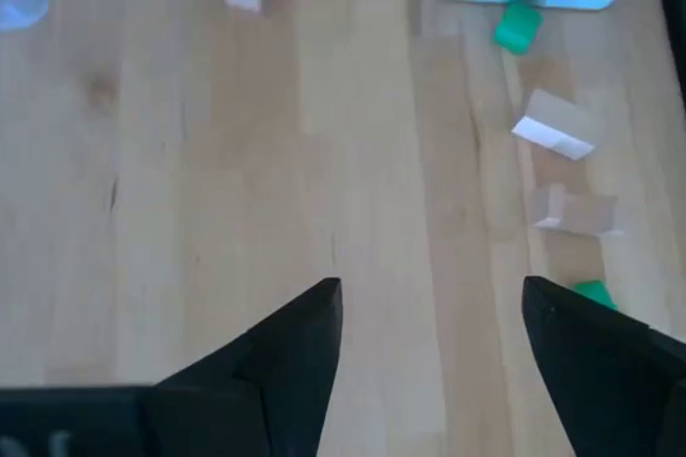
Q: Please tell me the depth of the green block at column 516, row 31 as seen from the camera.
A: 0.348 m
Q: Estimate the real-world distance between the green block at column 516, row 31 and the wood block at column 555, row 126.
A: 0.095 m
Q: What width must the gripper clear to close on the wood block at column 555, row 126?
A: 0.038 m
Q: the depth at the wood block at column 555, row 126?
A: 0.320 m
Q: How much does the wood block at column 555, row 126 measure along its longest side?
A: 0.061 m
